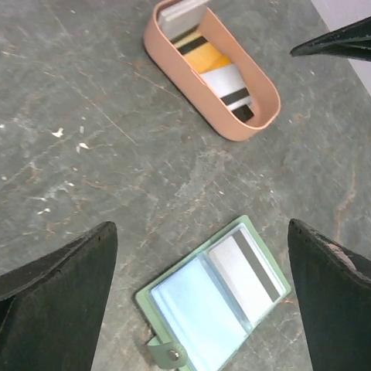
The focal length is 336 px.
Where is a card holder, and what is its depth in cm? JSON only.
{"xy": [211, 294], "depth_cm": 32.5}
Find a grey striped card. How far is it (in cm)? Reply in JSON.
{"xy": [247, 266], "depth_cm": 35.6}
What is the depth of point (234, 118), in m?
0.38
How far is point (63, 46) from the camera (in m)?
0.35
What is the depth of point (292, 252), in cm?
14.0
